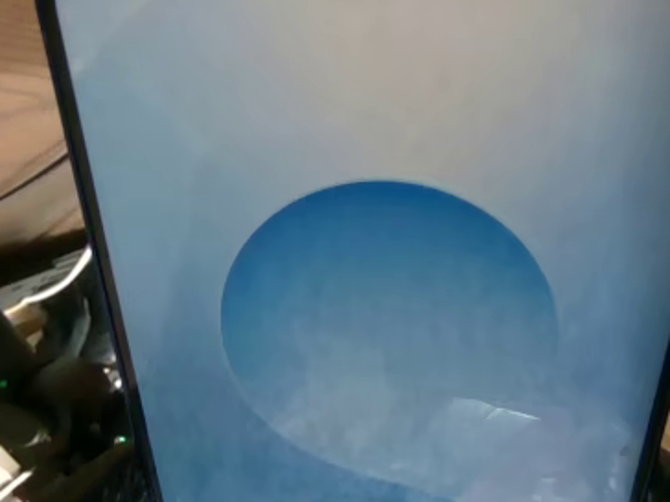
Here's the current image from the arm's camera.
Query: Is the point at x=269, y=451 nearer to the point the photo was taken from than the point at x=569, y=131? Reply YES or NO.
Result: NO
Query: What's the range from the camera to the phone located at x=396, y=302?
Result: 75mm
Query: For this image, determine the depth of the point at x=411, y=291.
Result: 74mm
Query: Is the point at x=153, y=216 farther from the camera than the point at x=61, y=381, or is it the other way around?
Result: The point at x=61, y=381
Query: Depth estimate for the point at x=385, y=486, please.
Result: 86mm
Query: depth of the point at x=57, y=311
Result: 575mm
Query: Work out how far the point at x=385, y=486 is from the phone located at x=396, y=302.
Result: 30mm
